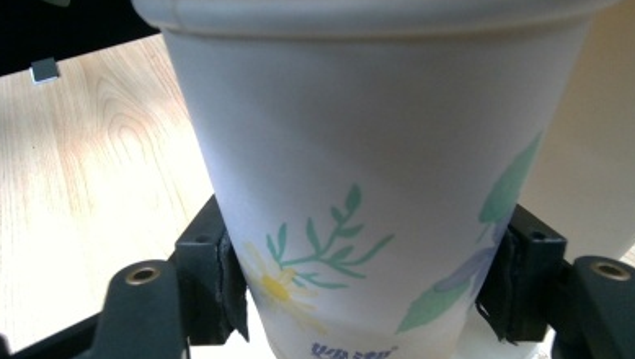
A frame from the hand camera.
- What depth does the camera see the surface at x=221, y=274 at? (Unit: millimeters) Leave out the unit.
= 73
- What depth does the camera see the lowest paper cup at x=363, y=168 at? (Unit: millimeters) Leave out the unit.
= 46
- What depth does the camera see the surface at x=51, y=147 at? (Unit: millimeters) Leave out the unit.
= 262
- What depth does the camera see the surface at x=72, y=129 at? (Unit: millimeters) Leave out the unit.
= 276
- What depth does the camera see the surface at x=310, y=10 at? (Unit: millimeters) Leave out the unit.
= 35
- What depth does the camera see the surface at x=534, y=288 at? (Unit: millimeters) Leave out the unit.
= 72
